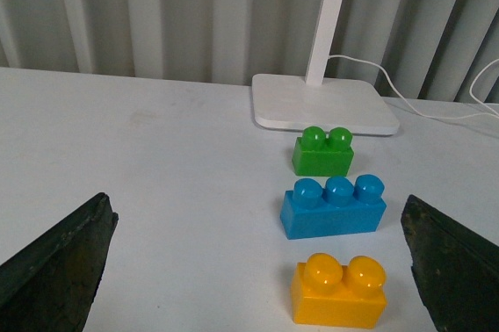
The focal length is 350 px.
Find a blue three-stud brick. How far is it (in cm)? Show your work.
Position in the image: (333, 205)
Edges: (281, 210), (383, 201)
Size in the image = √((383 − 281)² + (210 − 201)²) = 102 px
True size ≈ 9.9 cm
Depth = focal length × true size ÷ size in the image = 350 × 9.9 ÷ 102 = 34.0 cm
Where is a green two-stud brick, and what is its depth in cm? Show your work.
Position in the image: (324, 151)
Edges: (295, 151), (353, 152)
Size in the image = √((353 − 295)² + (152 − 151)²) = 58 px
True size ≈ 6.7 cm
Depth = focal length × true size ÷ size in the image = 350 × 6.7 ÷ 58 = 40.4 cm
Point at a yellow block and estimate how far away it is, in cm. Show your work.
Position in the image: (340, 291)
Edges: (291, 287), (384, 293)
Size in the image = √((384 − 291)² + (293 − 287)²) = 93 px
True size ≈ 6.7 cm
Depth = focal length × true size ÷ size in the image = 350 × 6.7 ÷ 93 = 25.2 cm
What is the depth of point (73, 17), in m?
0.624
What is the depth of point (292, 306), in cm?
28.4
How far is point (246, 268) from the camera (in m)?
0.315
